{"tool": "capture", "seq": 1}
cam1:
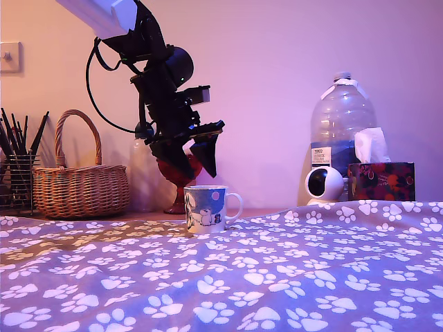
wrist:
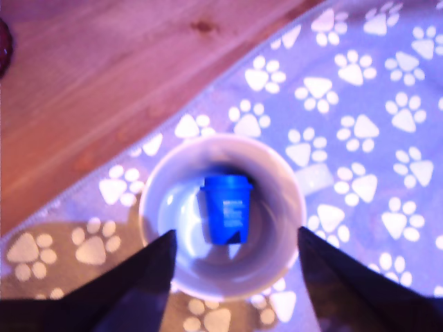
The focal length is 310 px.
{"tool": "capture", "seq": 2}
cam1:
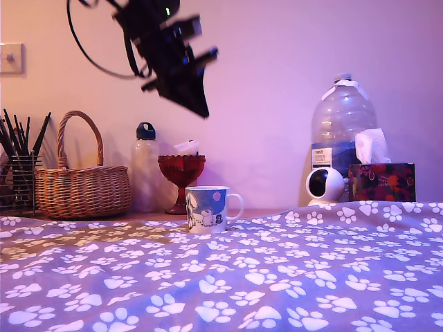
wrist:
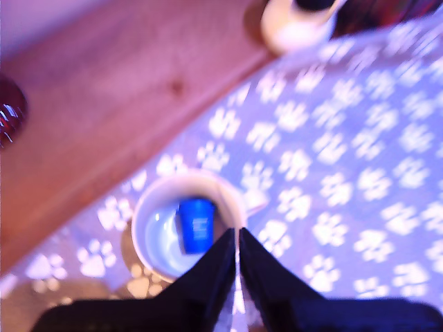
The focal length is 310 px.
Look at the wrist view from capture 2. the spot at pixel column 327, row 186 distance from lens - 35.0 cm.
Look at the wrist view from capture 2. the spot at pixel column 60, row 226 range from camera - 32.0 cm.
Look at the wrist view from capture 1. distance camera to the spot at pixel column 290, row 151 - 24.1 cm.
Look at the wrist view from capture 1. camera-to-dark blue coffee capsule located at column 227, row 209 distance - 19.4 cm.
